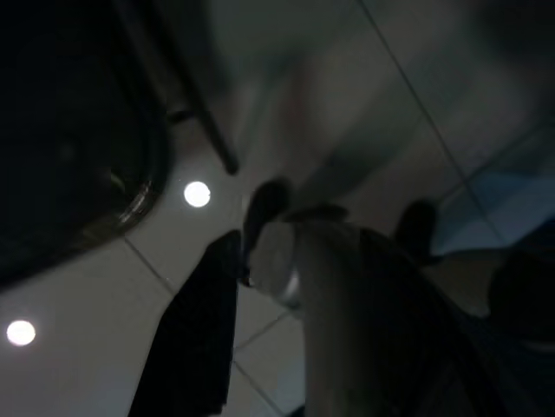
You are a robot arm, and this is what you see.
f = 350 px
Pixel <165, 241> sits 61.9 centimeters from the camera.
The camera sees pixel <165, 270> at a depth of 62.4 centimeters.
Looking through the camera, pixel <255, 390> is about 67.1 centimeters away.
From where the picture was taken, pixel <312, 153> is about 63.9 centimeters away.
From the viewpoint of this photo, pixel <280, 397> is 67.8 centimeters away.
